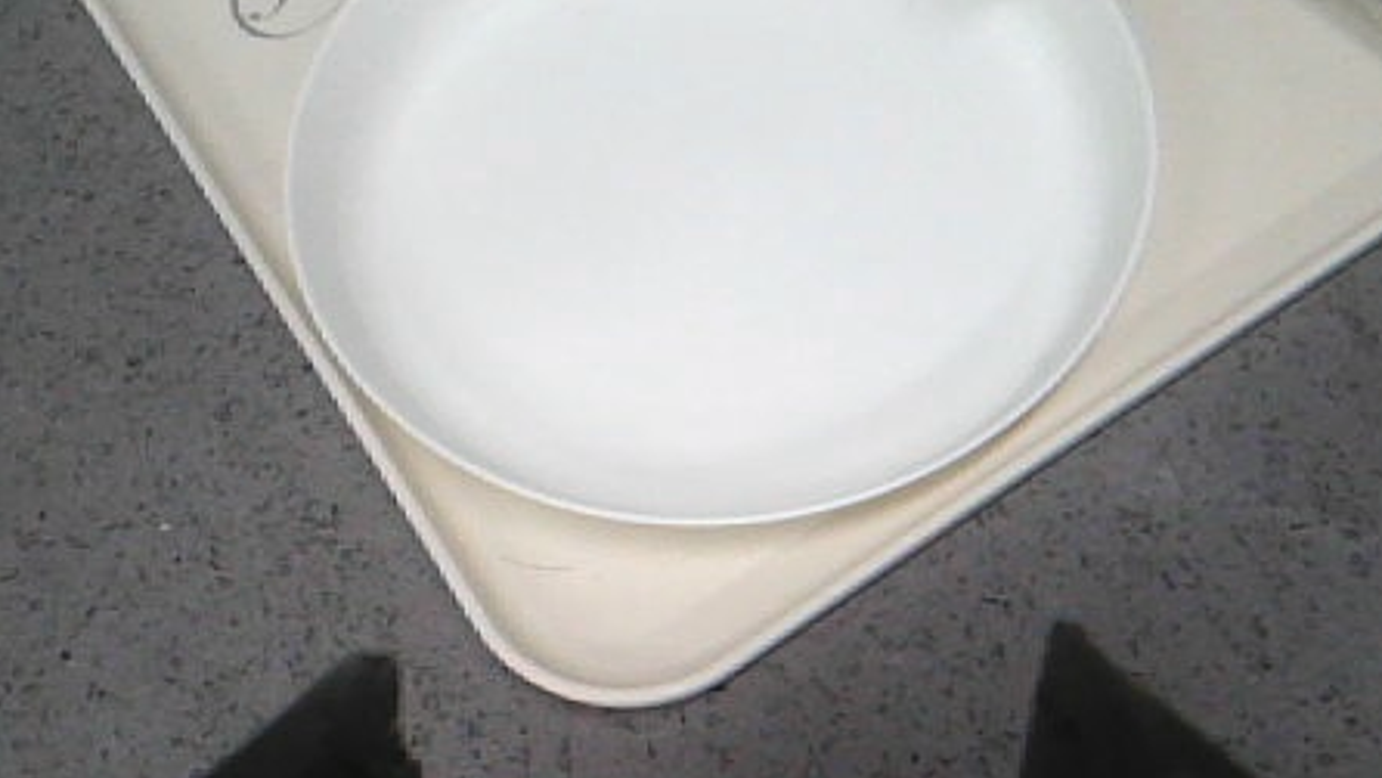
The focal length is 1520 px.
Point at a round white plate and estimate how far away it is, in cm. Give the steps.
Location: (723, 175)
Opposite edges: (292, 172), (1151, 172)
Apparent size = 1151 - 292 = 859 px
Physical size ≈ 17.9 cm
Distance from the camera = focal length × physical size / apparent size = 1520 × 17.9 / 859 = 31.7 cm
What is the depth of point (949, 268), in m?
0.319
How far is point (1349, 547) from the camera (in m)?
0.287
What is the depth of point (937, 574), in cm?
29.0
